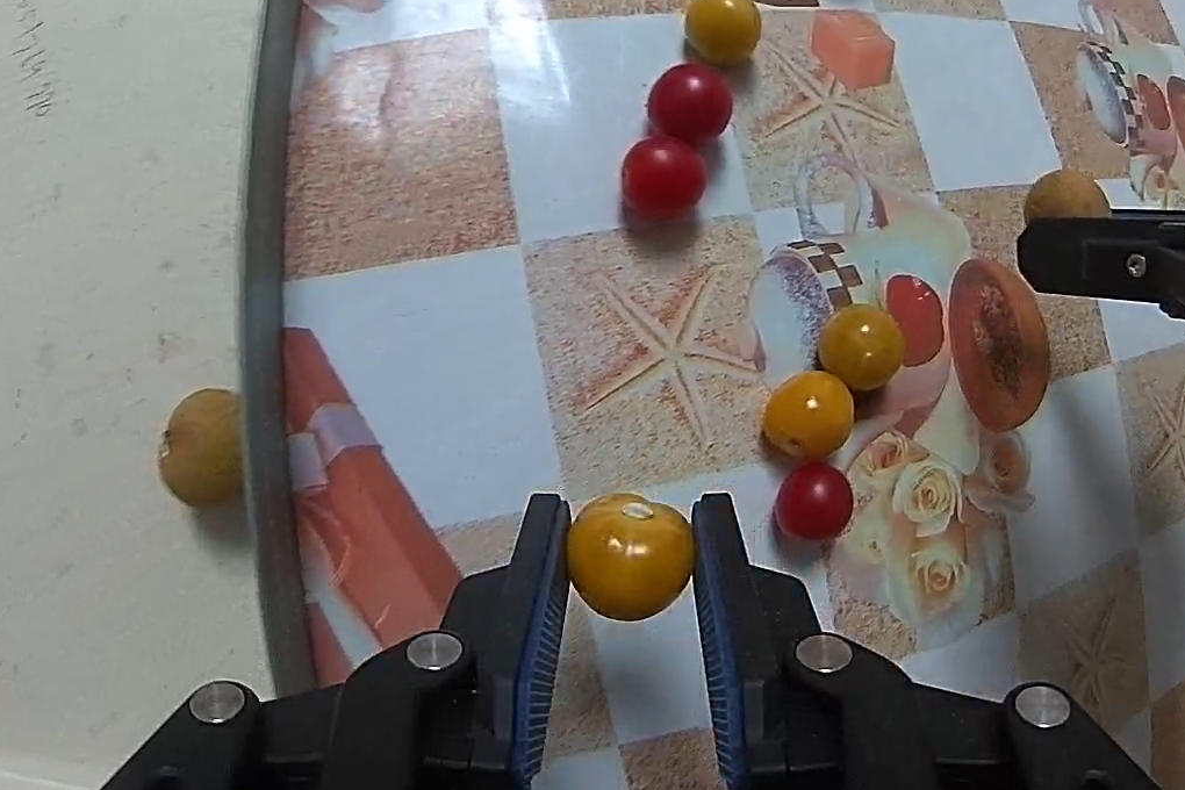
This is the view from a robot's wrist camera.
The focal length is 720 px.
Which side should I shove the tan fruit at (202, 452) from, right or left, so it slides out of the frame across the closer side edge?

right

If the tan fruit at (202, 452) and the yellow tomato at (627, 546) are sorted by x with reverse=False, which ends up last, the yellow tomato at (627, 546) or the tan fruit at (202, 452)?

the yellow tomato

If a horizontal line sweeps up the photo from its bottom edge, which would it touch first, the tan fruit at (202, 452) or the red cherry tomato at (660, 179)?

the tan fruit

